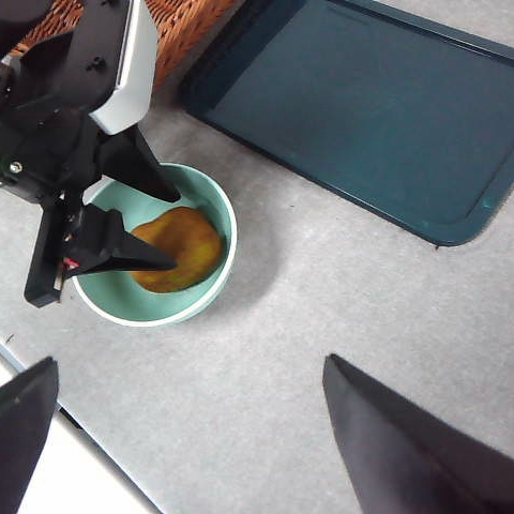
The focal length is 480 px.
Suppose another picture is butted against this photo's right edge. Is the bowl at (111, 293) nearer that shared border than the opposite edge? no
Scanning this image left to right, as in English, would you reach the bowl at (111, 293) before or after the centre? before
If this photo were placed immediately to the left of another photo, would the dark tray at (394, 107) be closer to the join than to this photo's outer edge? yes
